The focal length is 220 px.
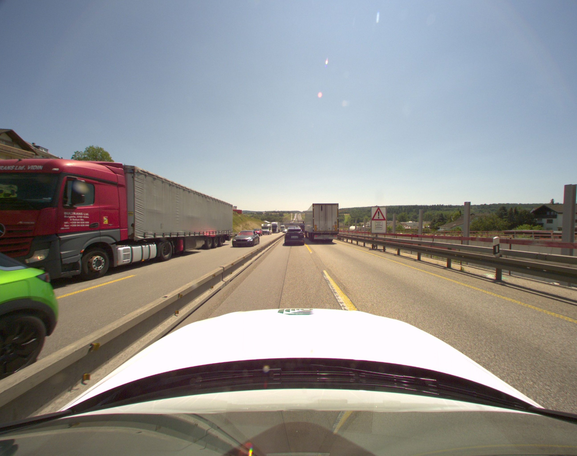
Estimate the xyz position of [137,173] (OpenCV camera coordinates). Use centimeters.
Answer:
(-639, -215, 887)

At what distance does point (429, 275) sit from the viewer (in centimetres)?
677

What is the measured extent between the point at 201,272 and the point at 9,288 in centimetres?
550

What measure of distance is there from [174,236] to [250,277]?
22.2ft

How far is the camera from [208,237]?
1622cm

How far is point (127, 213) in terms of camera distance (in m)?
8.11

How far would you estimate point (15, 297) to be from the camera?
2.22m

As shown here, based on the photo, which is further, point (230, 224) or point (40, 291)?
point (230, 224)

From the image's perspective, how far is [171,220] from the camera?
433 inches

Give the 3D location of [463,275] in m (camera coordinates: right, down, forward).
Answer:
(5.37, 1.50, 6.78)

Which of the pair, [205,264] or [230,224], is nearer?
[205,264]

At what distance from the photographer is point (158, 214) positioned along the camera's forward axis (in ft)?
32.3

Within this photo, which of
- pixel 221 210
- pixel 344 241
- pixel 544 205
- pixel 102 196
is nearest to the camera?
pixel 102 196

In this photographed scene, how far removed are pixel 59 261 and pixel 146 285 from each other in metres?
3.39

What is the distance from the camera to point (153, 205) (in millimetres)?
9536

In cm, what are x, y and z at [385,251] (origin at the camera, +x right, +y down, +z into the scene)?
(589, 156, 1362)

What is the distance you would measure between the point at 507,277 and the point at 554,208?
101410mm

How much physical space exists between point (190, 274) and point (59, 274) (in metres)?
4.63

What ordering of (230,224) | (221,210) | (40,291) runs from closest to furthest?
1. (40,291)
2. (221,210)
3. (230,224)

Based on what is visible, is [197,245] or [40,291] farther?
[197,245]

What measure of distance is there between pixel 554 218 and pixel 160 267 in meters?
109

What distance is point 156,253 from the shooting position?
9.71m

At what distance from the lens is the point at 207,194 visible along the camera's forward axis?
49.2 ft
